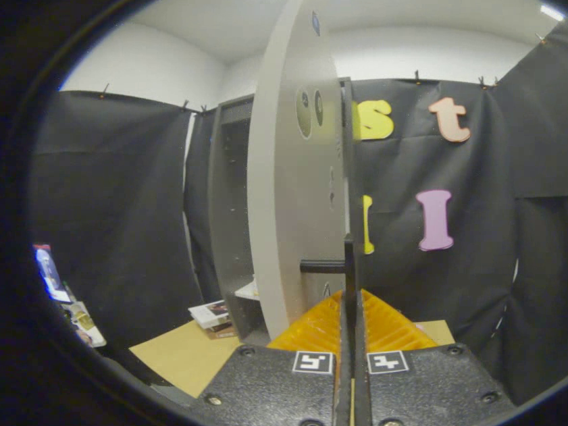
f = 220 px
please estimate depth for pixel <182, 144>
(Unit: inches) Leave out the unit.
49.7

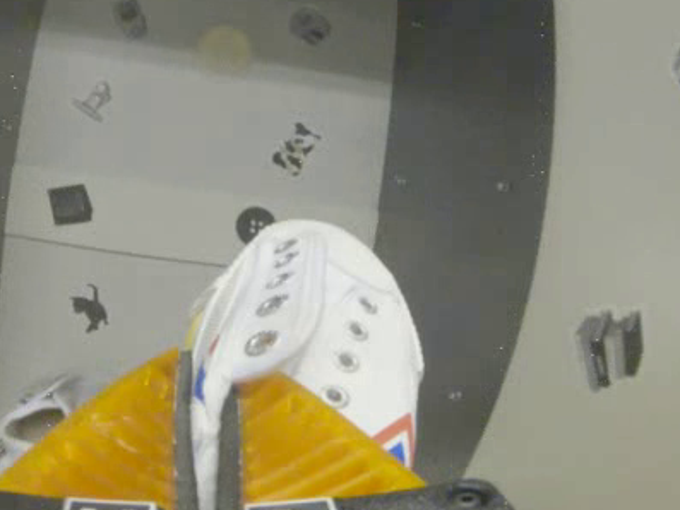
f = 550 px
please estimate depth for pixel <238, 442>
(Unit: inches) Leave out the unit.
4.4

